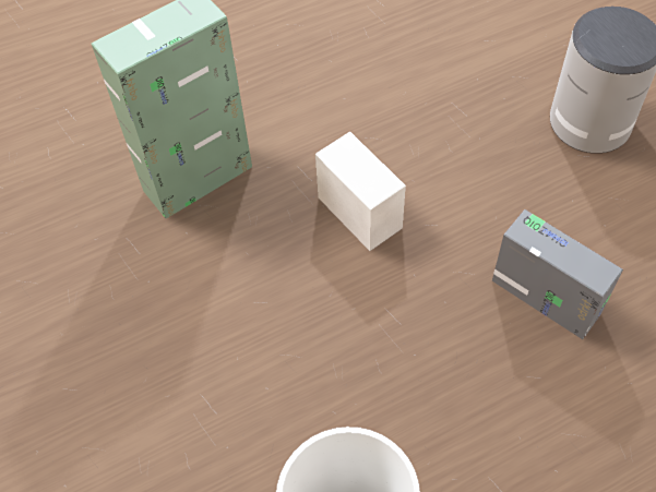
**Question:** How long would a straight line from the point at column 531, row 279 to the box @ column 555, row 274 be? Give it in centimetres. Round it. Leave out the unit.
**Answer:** 3

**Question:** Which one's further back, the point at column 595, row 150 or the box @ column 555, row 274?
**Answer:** point at column 595, row 150

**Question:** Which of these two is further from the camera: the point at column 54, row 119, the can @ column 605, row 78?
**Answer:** point at column 54, row 119

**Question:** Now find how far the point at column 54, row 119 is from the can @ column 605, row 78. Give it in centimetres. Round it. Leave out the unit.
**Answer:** 48

